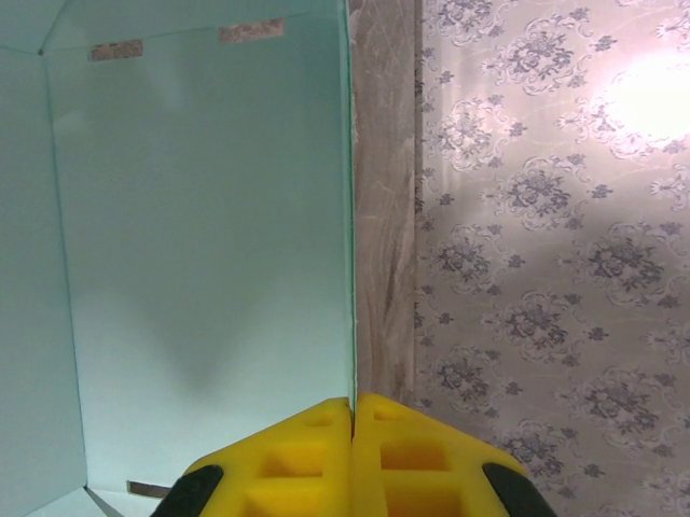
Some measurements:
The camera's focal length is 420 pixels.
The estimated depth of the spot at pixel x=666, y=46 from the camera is 30.7 cm.
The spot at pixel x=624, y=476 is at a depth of 33.3 cm.
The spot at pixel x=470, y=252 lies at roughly 39.5 cm from the camera.
